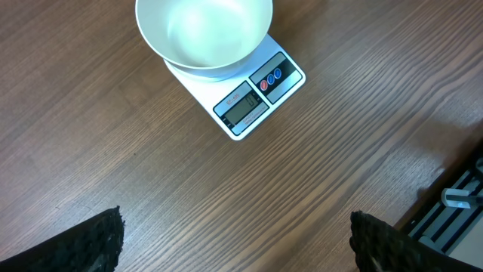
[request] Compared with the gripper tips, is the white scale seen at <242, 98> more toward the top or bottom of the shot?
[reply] top
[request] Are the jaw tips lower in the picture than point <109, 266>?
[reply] no
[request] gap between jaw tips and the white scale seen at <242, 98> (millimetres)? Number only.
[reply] 284
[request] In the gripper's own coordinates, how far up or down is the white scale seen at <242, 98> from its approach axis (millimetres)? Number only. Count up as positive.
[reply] -38
